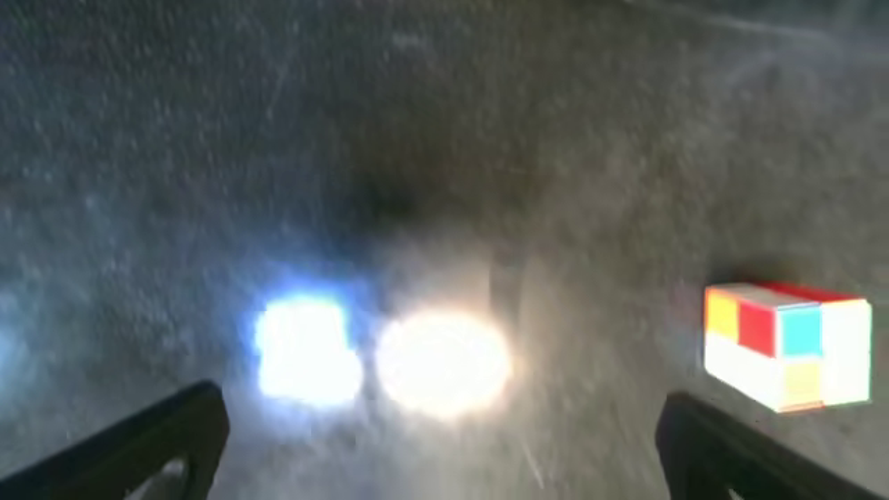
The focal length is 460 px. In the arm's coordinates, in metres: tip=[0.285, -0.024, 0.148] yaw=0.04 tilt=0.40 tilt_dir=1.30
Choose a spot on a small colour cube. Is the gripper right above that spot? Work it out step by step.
Small colour cube: pixel (785, 331)
Going straight down, the gripper lands at: (411, 280)
Offset right in the image ≈ 0.176 m
Offset up in the image ≈ -0.016 m
Image right, in the arm's axes = (cos(yaw), sin(yaw)) = (cos(0.04), sin(0.04)) = (0.999, 0.040)
Image up, in the arm's axes = (-sin(yaw), cos(yaw)) = (-0.040, 0.999)
Move = offset right * image right + offset up * image up = 0.176 * (0.999, 0.040) + (-0.016) * (-0.040, 0.999) = (0.176, -0.009) m
Target = tip + move = (0.285, -0.024) + (0.176, -0.009) = (0.461, -0.033) m
Length of the move = sqrt(0.176^2 + (-0.009)^2) = 0.176 m
Lined up (within 0.02 m)? 0.176 >= 0.02, so no
